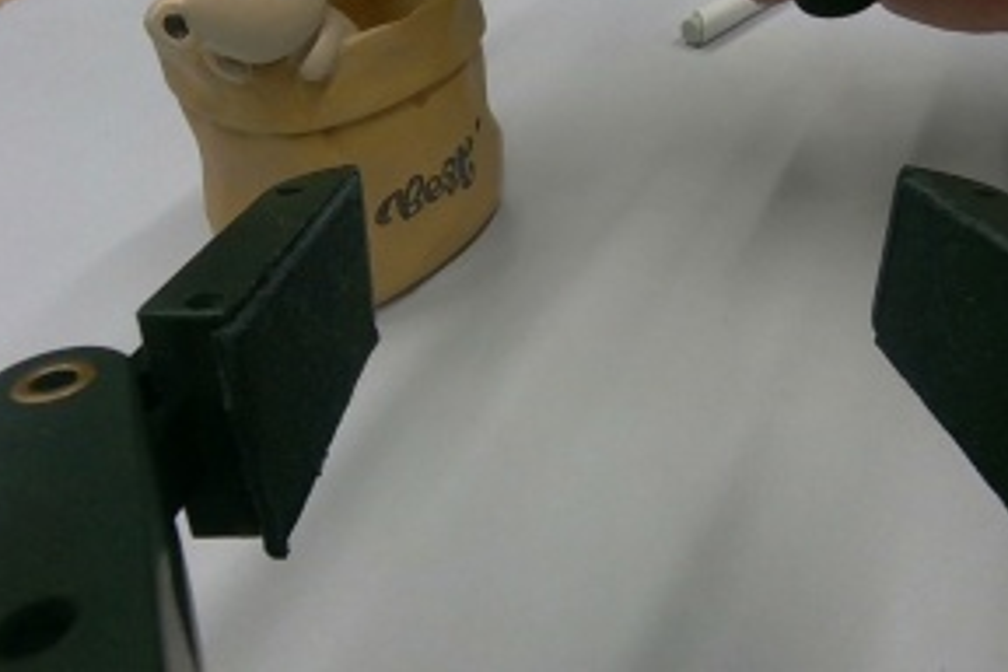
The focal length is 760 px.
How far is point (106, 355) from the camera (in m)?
0.070
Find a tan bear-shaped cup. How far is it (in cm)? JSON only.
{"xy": [320, 50], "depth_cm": 15.7}
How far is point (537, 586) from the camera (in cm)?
15.7
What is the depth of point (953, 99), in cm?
27.3
